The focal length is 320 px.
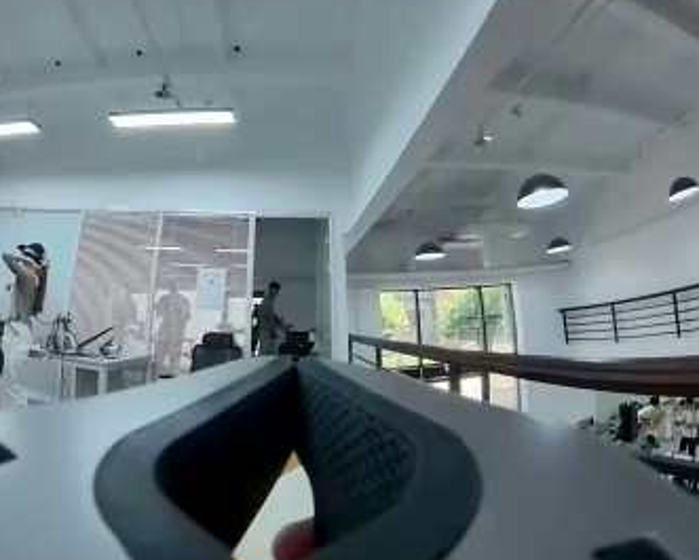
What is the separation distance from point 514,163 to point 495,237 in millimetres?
1549

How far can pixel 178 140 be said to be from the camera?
3274 millimetres

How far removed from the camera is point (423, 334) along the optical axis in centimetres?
679.9

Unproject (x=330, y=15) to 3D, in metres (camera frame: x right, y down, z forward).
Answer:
(-0.093, -2.269, 2.161)

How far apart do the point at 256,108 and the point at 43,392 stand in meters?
4.196

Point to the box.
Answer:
[281, 514]

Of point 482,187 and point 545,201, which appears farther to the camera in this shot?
point 482,187

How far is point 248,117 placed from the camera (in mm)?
3297

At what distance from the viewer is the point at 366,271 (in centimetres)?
619.3

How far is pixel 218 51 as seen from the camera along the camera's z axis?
93.06 inches

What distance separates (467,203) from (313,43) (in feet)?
15.258

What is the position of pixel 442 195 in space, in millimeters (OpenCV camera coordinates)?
(1761, -1513, 5763)

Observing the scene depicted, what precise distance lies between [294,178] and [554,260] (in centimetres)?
593.7

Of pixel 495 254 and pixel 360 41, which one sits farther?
pixel 495 254

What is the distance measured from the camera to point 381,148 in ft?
7.525

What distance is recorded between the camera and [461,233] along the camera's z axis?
5600 mm

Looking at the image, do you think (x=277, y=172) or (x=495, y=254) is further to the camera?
(x=495, y=254)

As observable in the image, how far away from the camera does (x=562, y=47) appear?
253.6cm
